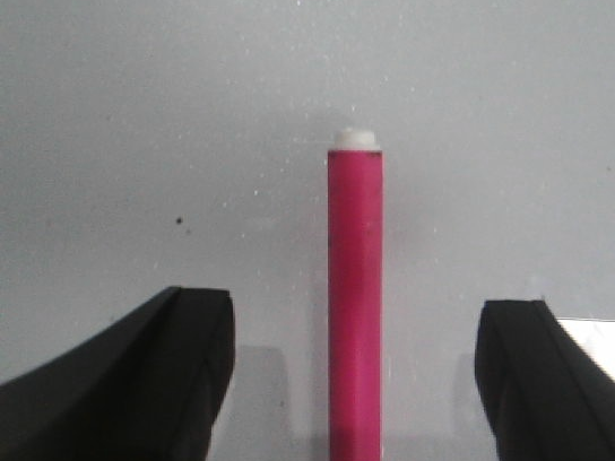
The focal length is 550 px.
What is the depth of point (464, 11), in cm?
16.7
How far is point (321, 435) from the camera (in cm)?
17.4
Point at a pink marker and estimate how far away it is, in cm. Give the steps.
Location: (355, 155)
Edge pixels: (329, 315), (380, 315)
Size in pixels = 380 - 329 = 51 px
Physical size: about 1.5 cm
Distance = focal length * physical size / size in pixels = 550 * 1.5 / 51 = 16.2 cm
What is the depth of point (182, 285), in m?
0.17
